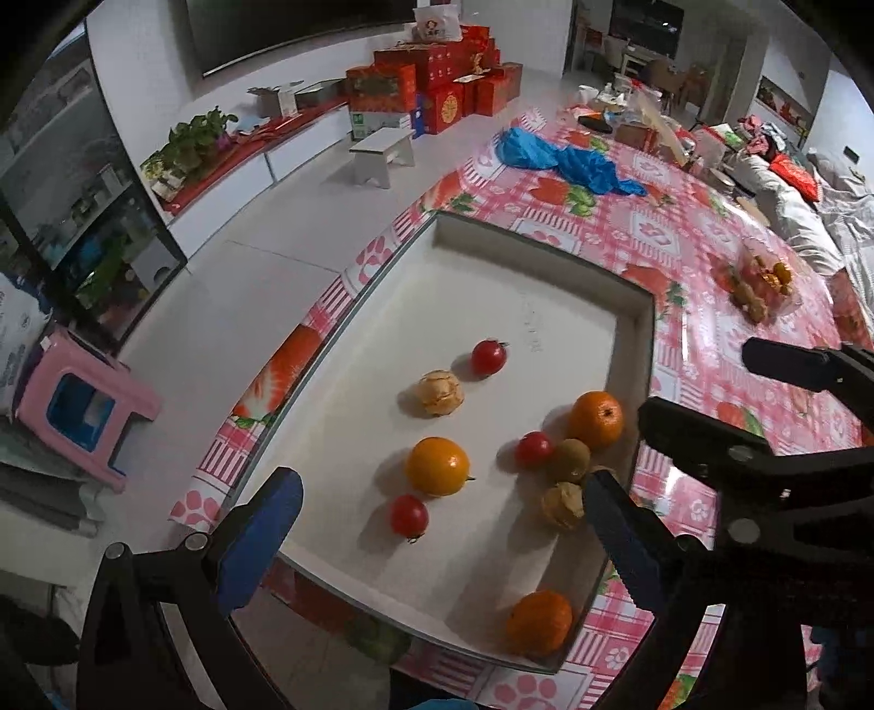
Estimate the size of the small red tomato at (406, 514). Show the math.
Actual size ≈ 2.3 cm
Endpoints: (391, 505), (426, 528)
Size in the image = √((426 − 391)² + (528 − 505)²) = 42 px
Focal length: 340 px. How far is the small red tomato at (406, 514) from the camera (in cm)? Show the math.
Depth = focal length × actual size ÷ size in the image = 340 × 2.3 ÷ 42 = 18.6 cm
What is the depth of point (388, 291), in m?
0.26
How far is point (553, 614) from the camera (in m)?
0.14
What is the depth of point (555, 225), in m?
0.33
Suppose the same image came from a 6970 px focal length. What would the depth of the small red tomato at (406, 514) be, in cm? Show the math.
Depth = focal length × actual size ÷ size in the image = 6970 × 2.3 ÷ 42 = 381.7 cm
